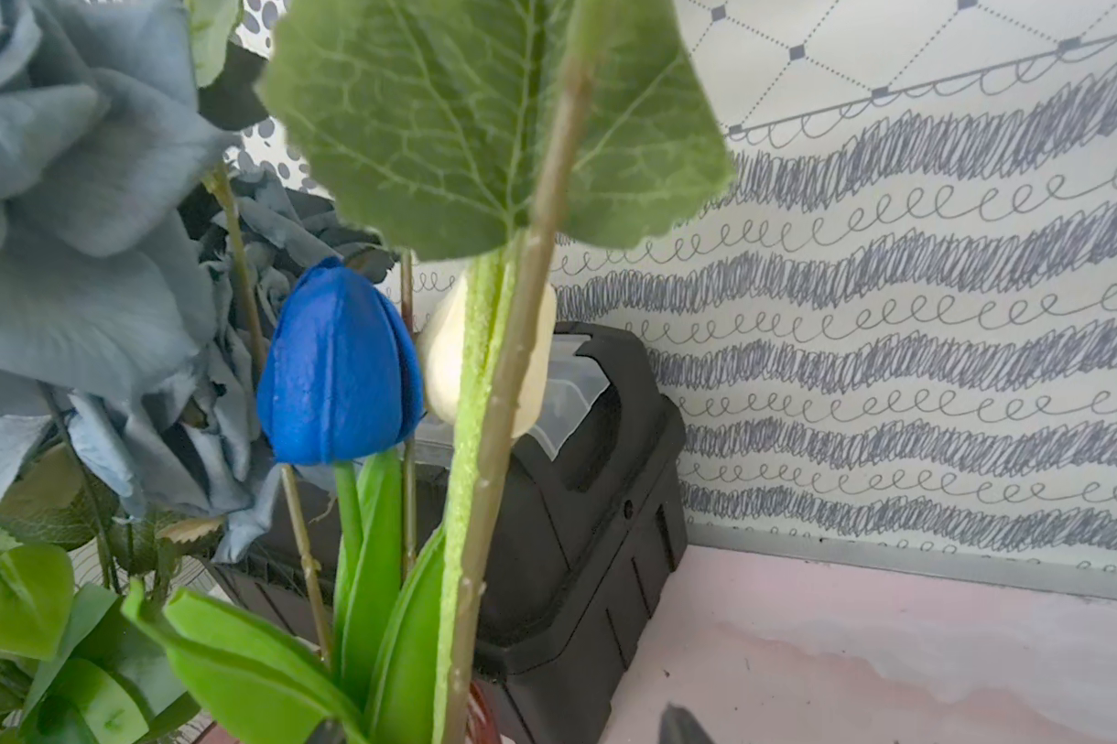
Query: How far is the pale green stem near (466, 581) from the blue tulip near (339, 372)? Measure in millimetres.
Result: 55 mm
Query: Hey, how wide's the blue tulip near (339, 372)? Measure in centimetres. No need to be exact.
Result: 3 cm
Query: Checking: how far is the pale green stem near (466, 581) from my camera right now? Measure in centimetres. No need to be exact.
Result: 10 cm
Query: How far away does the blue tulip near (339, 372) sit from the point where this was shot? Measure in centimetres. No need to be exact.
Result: 13 cm
